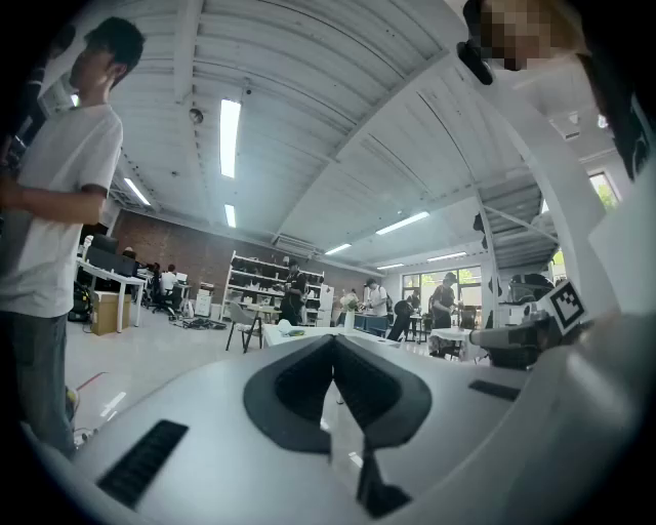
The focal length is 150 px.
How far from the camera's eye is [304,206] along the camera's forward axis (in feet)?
10.547

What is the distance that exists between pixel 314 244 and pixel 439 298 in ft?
13.470

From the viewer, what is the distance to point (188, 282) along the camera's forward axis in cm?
357.2

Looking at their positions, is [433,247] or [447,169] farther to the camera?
[433,247]

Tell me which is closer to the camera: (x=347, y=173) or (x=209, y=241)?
(x=347, y=173)

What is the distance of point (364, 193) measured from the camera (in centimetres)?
259.8

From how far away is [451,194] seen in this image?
7.059ft

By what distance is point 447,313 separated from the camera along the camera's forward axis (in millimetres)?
2177

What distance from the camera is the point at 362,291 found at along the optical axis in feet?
20.222

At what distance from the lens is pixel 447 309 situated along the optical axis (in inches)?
85.32

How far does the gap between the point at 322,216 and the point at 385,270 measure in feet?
11.030

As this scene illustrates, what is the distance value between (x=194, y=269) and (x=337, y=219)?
4.451 m

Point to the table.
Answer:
(277, 337)

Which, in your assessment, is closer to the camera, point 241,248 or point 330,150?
point 330,150

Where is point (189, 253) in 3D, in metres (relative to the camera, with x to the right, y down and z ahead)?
(-4.329, -0.217, 3.740)

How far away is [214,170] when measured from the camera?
85.16 inches

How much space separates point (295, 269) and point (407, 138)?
267.8 centimetres

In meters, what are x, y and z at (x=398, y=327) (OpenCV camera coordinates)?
(0.693, 0.692, 1.457)
